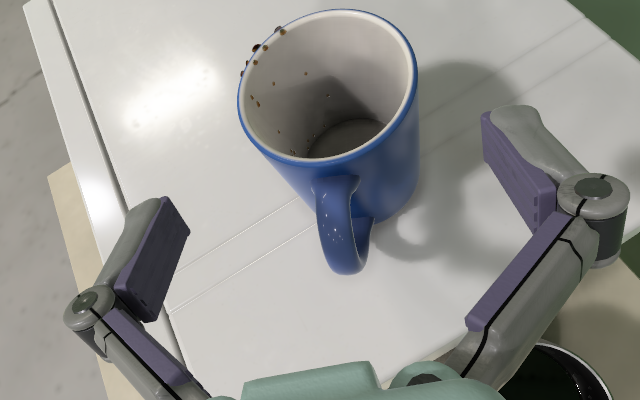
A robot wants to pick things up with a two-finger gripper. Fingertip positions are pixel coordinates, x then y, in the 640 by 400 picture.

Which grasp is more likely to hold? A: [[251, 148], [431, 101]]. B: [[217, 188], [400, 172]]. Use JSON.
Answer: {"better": "A", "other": "finger_hits_object"}

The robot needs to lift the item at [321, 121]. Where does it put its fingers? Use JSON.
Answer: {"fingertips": [[271, 189], [431, 87]]}

